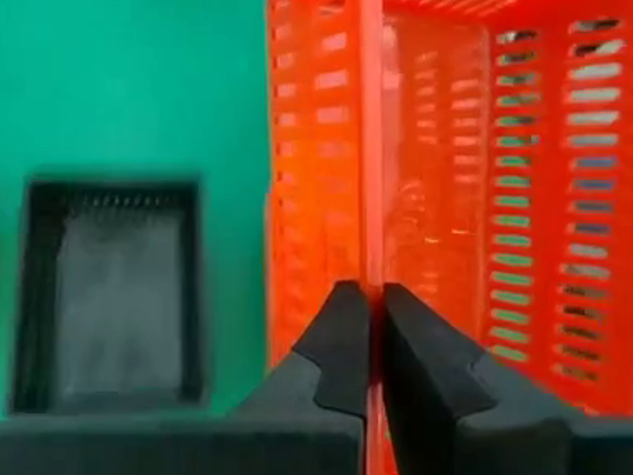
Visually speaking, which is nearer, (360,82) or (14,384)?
(360,82)

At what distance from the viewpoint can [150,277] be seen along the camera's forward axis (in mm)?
391

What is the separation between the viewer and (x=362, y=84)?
0.334ft

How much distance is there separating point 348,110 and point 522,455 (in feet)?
0.266

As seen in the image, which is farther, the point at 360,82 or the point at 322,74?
the point at 322,74

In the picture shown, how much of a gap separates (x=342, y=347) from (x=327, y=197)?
0.052m

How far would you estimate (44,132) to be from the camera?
1.342 feet

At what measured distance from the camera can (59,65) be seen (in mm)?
429

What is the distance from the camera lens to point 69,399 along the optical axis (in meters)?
0.354

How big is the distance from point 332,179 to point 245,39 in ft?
1.307

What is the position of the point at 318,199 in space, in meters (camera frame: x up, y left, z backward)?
(0.009, -0.001, -0.127)

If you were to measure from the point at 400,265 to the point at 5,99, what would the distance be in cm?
36.2

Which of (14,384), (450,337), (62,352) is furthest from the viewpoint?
(62,352)

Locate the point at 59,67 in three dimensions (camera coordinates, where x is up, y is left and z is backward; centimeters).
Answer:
(13.7, 20.6, -42.8)

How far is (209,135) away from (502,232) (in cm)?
28.9

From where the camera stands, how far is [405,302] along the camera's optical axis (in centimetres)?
9.3

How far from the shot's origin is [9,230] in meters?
0.382

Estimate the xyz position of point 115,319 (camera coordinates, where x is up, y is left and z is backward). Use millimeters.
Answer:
(-56, 139, -376)

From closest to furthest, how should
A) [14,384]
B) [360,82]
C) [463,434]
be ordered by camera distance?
[463,434], [360,82], [14,384]

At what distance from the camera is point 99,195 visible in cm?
38.1

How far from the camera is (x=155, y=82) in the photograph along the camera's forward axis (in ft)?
1.456

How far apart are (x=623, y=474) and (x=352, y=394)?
0.033 meters

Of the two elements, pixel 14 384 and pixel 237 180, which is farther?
pixel 237 180
